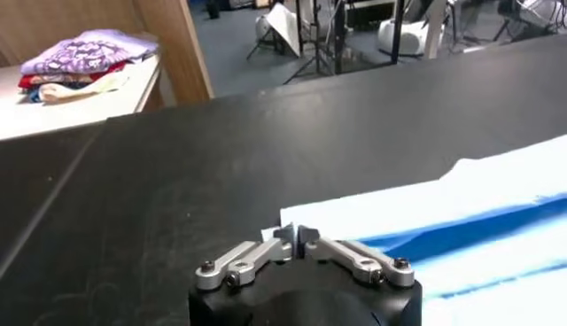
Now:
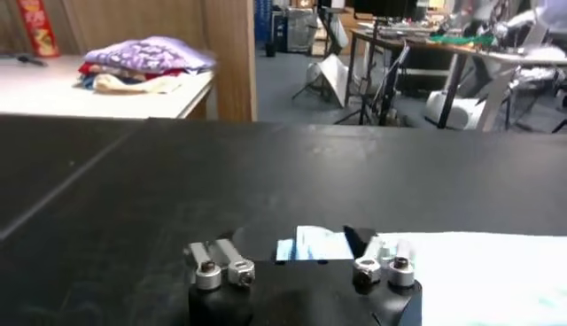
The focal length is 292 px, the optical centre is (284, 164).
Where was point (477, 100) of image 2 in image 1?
[422, 23]
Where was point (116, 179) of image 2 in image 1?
[96, 183]
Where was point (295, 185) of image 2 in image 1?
[254, 150]
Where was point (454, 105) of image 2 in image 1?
[404, 33]
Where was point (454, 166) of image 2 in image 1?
[388, 101]
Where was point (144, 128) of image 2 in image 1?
[106, 129]
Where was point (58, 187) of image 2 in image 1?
[45, 202]
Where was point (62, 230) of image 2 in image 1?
[65, 236]
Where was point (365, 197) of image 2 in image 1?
[314, 147]
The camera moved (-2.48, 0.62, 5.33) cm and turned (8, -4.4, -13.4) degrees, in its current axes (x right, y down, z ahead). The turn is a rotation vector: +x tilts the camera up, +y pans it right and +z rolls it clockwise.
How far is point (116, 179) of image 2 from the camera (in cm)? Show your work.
Match in image 1: (96, 183)
Lens distortion: small
With the camera's turn undone = (96, 183) rotated by (-8, 4.4, 13.4) degrees = (121, 182)
Parallax in x = 121 - 116 = 5 px, too small to triangulate
Estimated depth ~ 34.6 cm
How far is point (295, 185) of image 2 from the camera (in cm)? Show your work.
Match in image 1: (254, 150)
Lens distortion: small
With the camera's turn undone = (254, 150) rotated by (-8, 4.4, 13.4) degrees = (276, 187)
Parallax in x = 276 - 295 = -19 px
Pixels from centre = 276 - 284 = -8 px
Depth = (focal length * move right - pixels from centre * move ahead) / parallax = (292 * (-2.48) - (-8) * 5.33) / (-19) = (-724.16 - (-42.64)) / (-19) = -681.52 / (-19) = 35.9 cm
